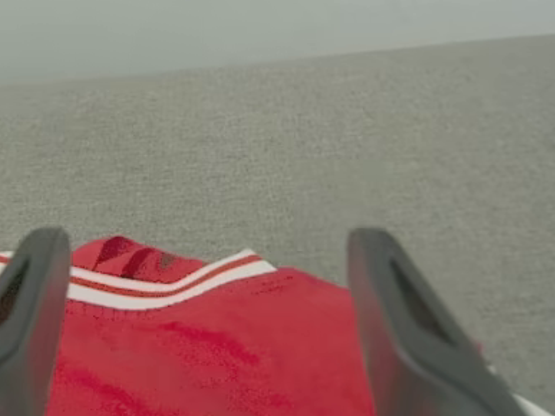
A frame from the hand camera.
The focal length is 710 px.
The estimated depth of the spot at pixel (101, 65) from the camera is 63.9 centimetres.
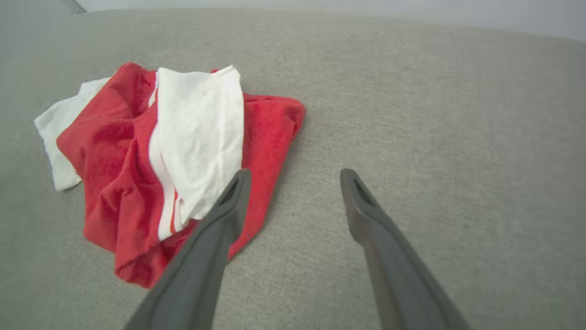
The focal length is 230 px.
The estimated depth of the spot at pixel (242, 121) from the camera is 16.8 centimetres.
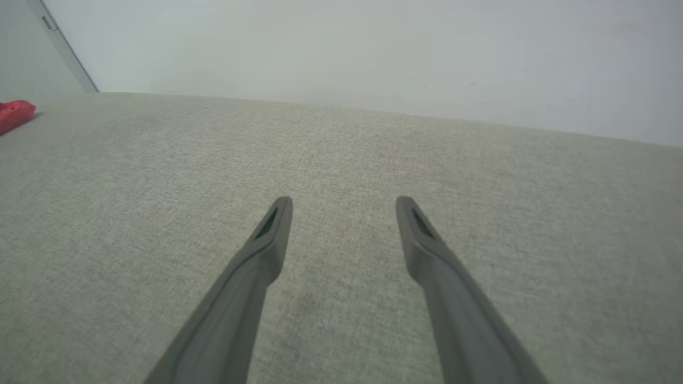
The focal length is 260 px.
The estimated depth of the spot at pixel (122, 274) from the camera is 13.7 centimetres.
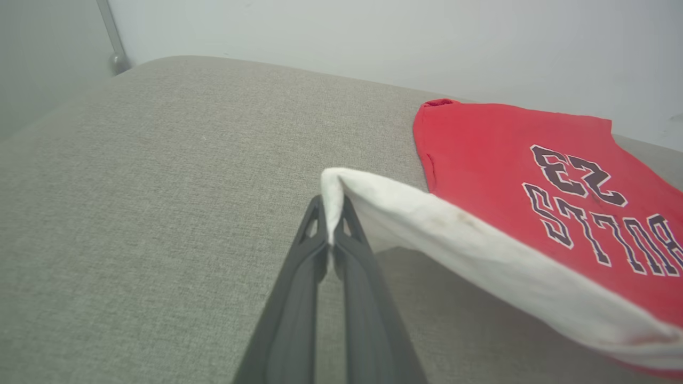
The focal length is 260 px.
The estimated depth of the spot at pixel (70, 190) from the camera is 18.4 centimetres.
